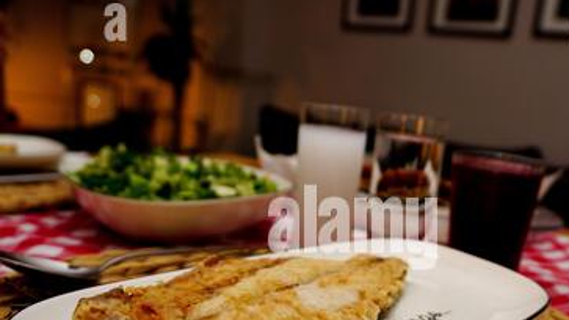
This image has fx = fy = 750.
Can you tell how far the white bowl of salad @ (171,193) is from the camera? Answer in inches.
About 26.3 in
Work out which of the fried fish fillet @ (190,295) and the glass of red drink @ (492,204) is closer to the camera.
The fried fish fillet
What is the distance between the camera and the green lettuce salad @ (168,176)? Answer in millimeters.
About 710 mm
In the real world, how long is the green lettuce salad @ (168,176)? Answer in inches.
About 7.7 in
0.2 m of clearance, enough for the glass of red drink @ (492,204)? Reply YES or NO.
YES
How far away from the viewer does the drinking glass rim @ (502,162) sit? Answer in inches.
About 26.1 in
